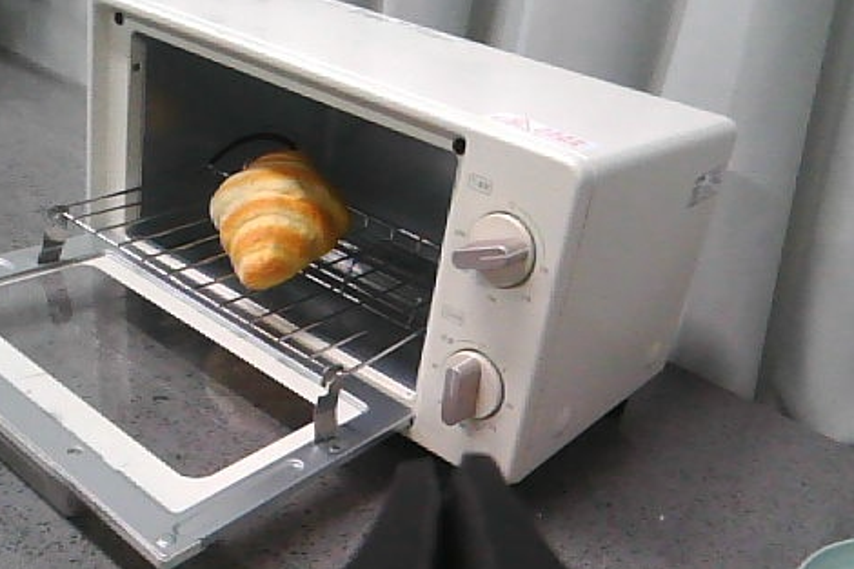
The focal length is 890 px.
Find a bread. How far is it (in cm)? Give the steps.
Position in the image: (275, 211)
Edges: (226, 249), (327, 184)
Apparent span = √((327 - 226)² + (249 - 184)²) = 120 px
Actual span ≈ 7.4 cm
Distance = focal length × actual span / apparent span = 890 × 7.4 / 120 = 54.9 cm
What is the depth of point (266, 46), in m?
0.496
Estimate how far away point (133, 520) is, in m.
0.385
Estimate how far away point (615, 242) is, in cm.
45.1
